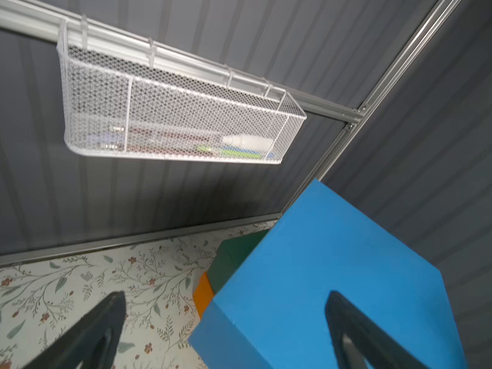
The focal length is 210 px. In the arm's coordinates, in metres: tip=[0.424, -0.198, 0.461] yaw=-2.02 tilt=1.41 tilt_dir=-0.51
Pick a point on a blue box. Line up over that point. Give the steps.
Blue box: pixel (324, 250)
Spot straight below the gripper: (175, 365)
Offset right in the picture ≈ 0.185 m
Offset up in the picture ≈ 0.134 m
Picture right, in the arm's axes = (cos(yaw), sin(yaw)) = (cos(-2.02), sin(-2.02)) = (-0.434, -0.901)
Picture up, in the arm's axes = (-sin(yaw), cos(yaw)) = (0.901, -0.434)
Move = offset right × picture right + offset up × picture up = 0.185 × (-0.434, -0.901) + 0.134 × (0.901, -0.434) = (0.040, -0.225) m
New position = tip + move = (0.424, -0.198) + (0.040, -0.225) = (0.464, -0.423) m
Distance to move = √(0.040² + (-0.225)²) = 0.229 m
Lined up already (within 0.02 m)? 0.229 ≥ 0.02, so no
